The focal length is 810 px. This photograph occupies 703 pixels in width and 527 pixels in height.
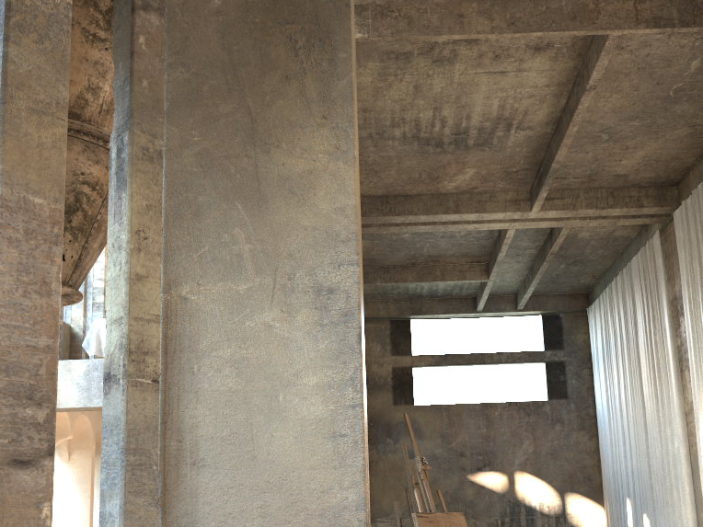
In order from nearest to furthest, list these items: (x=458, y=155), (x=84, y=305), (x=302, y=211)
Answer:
1. (x=302, y=211)
2. (x=84, y=305)
3. (x=458, y=155)

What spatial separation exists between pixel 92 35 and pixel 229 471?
14.6ft

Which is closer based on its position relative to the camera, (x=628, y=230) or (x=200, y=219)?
(x=200, y=219)

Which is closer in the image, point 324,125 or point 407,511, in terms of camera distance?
point 324,125

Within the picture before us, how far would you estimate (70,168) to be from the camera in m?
7.24

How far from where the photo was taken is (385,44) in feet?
46.2

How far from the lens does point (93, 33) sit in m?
7.18

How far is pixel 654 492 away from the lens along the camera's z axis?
20.6 metres

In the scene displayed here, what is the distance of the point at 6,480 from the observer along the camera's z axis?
11.7 feet

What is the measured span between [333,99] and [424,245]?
1864 centimetres

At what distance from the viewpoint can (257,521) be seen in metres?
4.10

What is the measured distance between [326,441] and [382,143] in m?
13.7

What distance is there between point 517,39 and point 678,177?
749cm

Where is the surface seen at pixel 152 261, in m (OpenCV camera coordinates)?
(-1.41, 0.00, 5.88)

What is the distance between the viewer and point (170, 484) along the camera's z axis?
4189 mm

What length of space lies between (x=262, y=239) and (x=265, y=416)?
0.99 m

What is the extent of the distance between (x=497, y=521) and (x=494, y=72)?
16.8m

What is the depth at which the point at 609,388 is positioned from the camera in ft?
81.9

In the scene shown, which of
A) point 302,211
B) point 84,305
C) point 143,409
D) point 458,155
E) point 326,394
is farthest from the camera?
point 458,155

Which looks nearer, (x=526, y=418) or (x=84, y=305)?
(x=84, y=305)

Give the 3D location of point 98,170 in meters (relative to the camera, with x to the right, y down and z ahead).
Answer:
(-2.21, -0.79, 7.42)

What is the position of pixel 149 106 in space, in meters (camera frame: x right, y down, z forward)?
(-1.47, -1.13, 6.23)

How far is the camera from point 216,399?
4.32 metres
